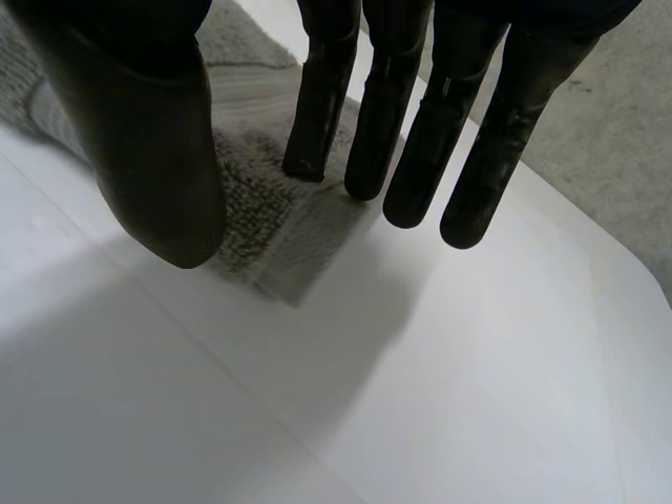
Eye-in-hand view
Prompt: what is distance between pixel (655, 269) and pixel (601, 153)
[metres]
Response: 0.168 metres

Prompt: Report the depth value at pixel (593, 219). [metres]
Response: 0.544 metres

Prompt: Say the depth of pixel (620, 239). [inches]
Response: 21.2 inches

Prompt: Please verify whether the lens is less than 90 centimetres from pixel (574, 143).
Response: yes

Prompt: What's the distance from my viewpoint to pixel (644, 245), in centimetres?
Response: 52.9 centimetres

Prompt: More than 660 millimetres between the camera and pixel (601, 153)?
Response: no

